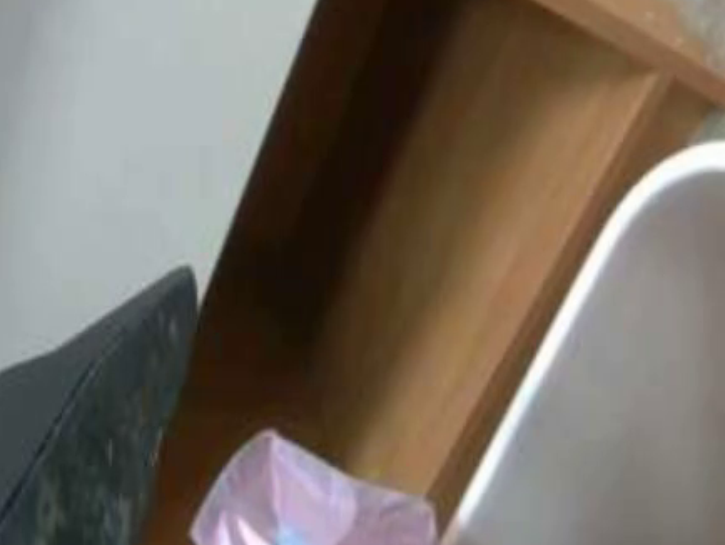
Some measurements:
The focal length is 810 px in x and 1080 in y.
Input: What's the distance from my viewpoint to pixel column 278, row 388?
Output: About 72.8 centimeters
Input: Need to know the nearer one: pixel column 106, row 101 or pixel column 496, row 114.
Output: Pixel column 106, row 101
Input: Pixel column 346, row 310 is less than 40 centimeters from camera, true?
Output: Nope
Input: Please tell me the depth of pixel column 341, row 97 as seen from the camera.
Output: About 76.9 centimeters
